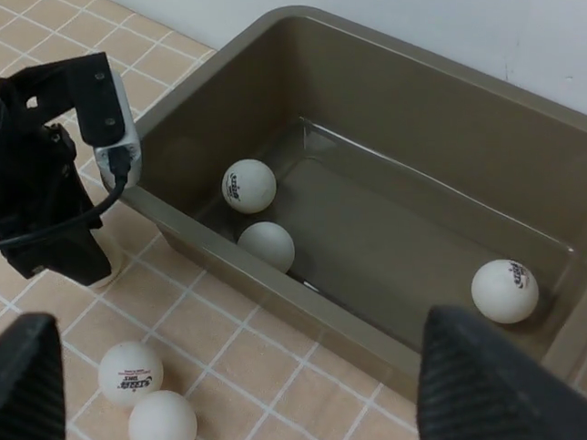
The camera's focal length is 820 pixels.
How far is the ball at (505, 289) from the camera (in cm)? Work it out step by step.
Real size ≈ 4.0 cm
Endpoints: (505, 260), (505, 323)
Apparent size = 323 - 260 = 63 px
Depth = focal length × real size / apparent size = 820 × 4.0 / 63 = 52.1 cm
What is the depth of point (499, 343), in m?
0.102
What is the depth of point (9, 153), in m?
0.464
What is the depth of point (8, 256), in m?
0.477
